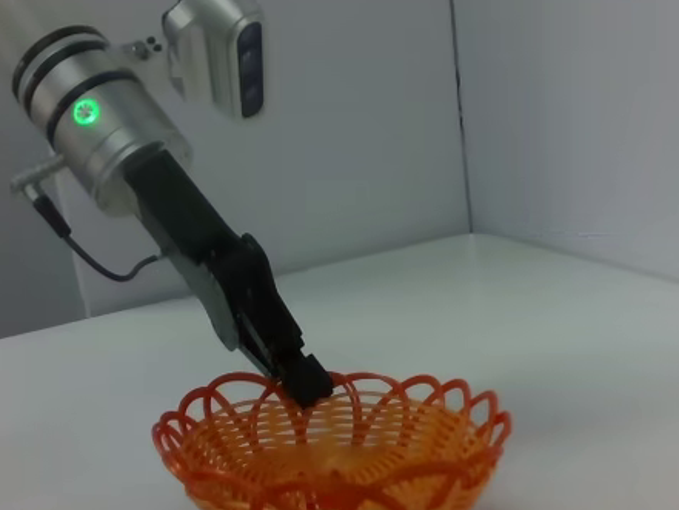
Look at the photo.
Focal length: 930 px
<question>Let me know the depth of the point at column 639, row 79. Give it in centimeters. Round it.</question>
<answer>Close to 70 centimeters.</answer>
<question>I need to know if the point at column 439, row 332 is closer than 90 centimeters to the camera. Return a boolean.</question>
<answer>True</answer>
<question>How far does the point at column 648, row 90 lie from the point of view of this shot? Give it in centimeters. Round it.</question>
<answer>The camera is 69 centimeters from the point at column 648, row 90.</answer>
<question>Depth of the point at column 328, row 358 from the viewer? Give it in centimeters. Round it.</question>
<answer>Estimated at 64 centimeters.</answer>
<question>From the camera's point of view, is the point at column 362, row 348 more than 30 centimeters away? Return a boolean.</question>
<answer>True</answer>
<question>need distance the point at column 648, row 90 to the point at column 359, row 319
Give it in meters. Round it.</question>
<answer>It comes to 0.27 meters.</answer>
